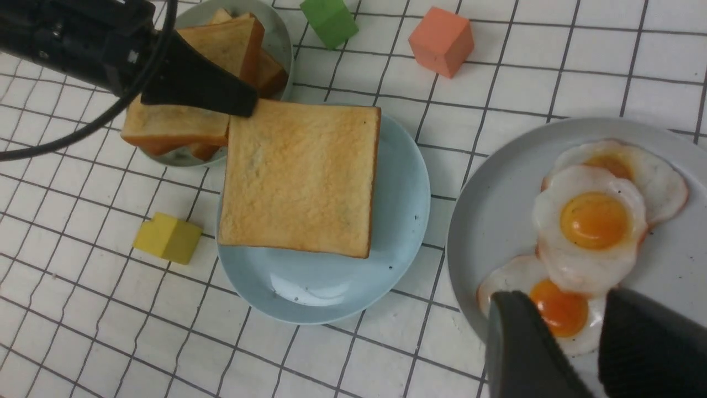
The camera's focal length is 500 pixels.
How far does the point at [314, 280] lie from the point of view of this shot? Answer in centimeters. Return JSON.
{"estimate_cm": 40.5}
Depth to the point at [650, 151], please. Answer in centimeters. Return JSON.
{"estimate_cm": 34.3}
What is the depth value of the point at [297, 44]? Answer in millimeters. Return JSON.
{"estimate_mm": 494}
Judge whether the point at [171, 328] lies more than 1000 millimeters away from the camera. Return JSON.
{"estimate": false}
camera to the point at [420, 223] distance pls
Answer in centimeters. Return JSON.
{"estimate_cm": 38.4}
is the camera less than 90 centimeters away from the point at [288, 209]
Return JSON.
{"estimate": true}
